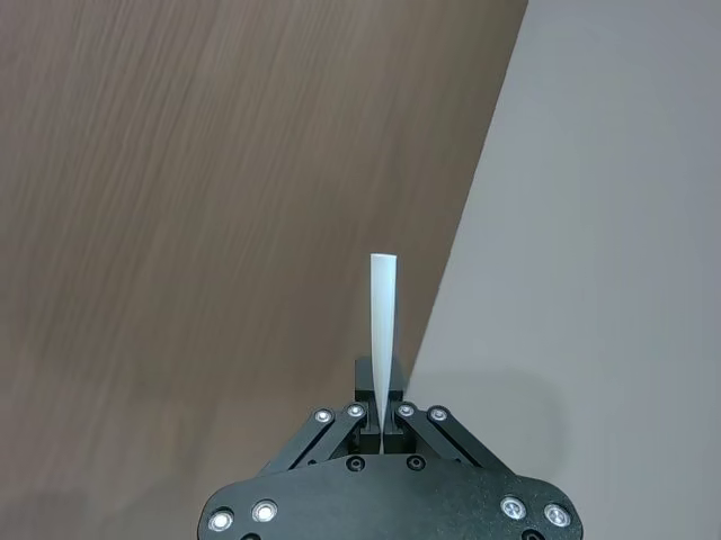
The point at (x=21, y=113) has a depth from the camera of 21.0 cm.
A straight line from the point at (x=571, y=252) to the point at (x=325, y=215) would be 36.6 cm long.
From the viewpoint of this photo, the point at (x=110, y=308) is 27.2 cm away.
The photo places the point at (x=169, y=502) at a depth of 36.0 cm.
